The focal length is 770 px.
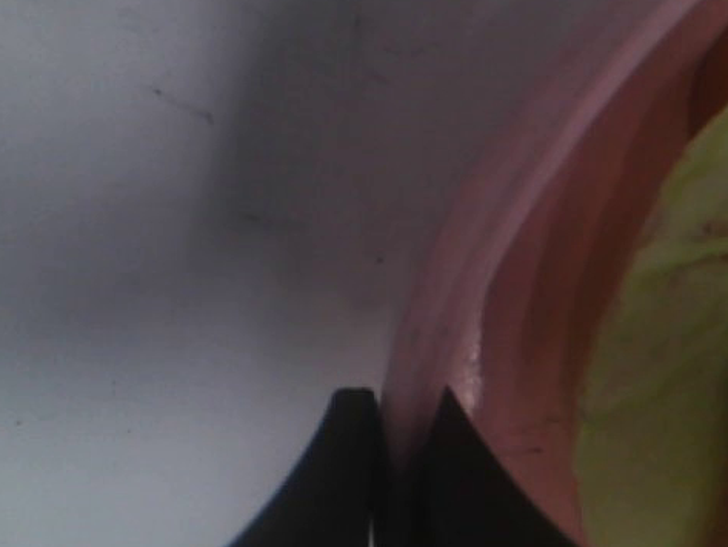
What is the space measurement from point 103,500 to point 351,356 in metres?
0.06

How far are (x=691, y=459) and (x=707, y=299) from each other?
27 mm

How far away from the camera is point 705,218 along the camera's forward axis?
11.4 centimetres

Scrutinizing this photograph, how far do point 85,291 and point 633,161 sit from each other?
0.09m

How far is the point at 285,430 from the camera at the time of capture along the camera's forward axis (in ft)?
0.54

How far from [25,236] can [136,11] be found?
41 millimetres

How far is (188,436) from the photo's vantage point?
0.16 meters

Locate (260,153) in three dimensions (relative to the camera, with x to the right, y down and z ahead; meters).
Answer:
(-0.018, -0.021, 0.136)

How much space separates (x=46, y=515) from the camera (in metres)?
0.15

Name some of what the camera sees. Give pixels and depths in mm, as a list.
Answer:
- sandwich [694, 304]: 119 mm

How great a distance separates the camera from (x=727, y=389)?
0.403 feet

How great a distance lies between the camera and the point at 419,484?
9.3 centimetres

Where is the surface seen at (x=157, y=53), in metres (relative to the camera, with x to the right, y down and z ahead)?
(-0.033, -0.035, 0.123)

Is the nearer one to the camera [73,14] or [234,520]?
[73,14]

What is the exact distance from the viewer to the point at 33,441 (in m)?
0.15

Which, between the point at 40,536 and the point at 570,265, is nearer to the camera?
the point at 570,265

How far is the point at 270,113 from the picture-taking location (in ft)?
0.44

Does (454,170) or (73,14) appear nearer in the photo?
(73,14)
